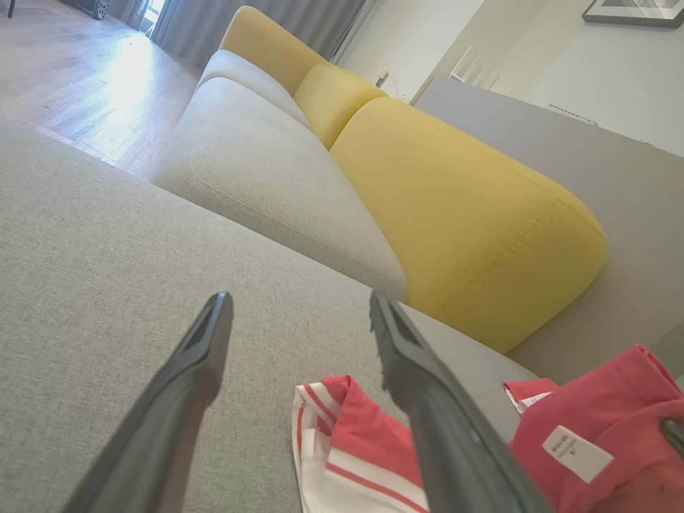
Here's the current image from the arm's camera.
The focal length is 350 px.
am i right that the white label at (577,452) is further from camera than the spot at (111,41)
No.
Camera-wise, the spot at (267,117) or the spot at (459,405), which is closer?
It looks like the spot at (459,405) is nearer.
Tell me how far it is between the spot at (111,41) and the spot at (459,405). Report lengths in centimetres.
approx 292.7 centimetres
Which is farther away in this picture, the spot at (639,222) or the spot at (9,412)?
The spot at (639,222) lies farther out.
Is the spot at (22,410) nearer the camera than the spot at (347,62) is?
Yes.
